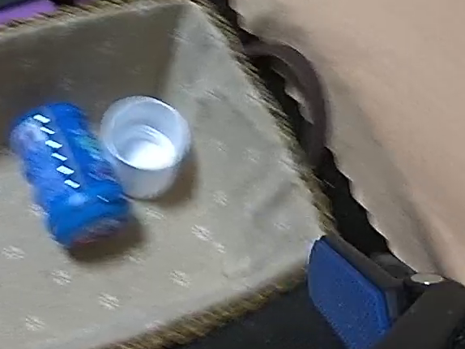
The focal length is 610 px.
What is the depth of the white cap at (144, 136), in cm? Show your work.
True size ~ 6.1 cm
Opposite edges: (123, 98), (172, 185)
Apparent size = sqrt((172 - 123)**2 + (185 - 98)**2) = 100 px
Depth = focal length * true size / apparent size = 610 * 6.1 / 100 = 37.2 cm
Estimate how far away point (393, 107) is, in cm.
28.8
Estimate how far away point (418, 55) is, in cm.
29.4
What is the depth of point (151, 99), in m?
0.376
